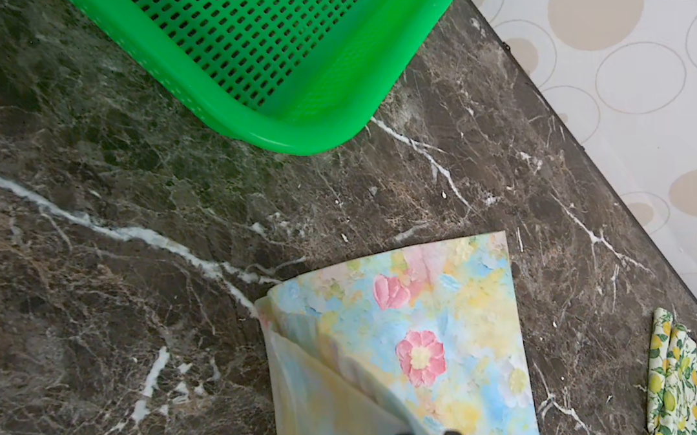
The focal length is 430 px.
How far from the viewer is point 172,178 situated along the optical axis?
1.001 feet

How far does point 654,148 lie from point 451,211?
37.2 centimetres

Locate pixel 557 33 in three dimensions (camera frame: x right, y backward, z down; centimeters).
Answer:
(26.4, -51.0, -21.8)

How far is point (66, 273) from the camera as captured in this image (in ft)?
0.89

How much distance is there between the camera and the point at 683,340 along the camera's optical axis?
576 mm

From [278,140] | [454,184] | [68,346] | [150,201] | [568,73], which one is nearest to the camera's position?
[278,140]

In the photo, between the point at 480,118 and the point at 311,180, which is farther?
the point at 480,118

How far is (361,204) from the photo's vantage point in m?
0.37

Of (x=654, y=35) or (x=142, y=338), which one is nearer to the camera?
(x=142, y=338)

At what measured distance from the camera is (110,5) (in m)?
0.21

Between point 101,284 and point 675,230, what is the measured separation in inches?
30.59

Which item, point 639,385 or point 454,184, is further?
point 639,385

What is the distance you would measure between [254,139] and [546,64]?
0.47 meters

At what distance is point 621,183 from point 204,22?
0.62 metres

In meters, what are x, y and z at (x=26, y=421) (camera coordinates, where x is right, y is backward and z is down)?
(-0.157, -0.252, 0.096)

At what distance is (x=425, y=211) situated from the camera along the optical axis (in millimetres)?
406

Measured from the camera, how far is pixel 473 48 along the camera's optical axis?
1.585 feet

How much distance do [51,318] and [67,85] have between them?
12.4 centimetres

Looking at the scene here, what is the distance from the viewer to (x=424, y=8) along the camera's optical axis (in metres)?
0.31

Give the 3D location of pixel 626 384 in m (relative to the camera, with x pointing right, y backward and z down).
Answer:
(0.373, -0.530, 0.211)

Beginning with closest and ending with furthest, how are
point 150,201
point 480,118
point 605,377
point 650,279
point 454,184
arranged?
1. point 150,201
2. point 454,184
3. point 480,118
4. point 605,377
5. point 650,279

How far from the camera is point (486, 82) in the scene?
0.48m

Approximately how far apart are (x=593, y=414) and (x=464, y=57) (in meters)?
0.42
